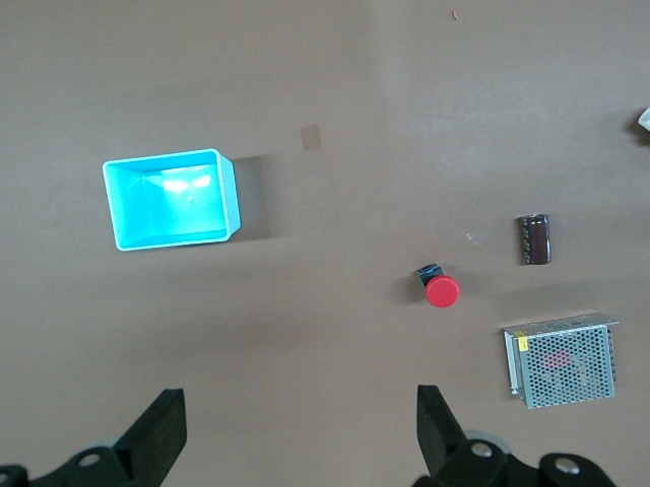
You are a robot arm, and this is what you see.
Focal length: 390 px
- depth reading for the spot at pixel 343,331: 548 mm
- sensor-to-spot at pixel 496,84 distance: 488 mm
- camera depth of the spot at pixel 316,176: 521 mm
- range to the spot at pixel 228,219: 479 mm
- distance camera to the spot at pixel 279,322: 553 mm
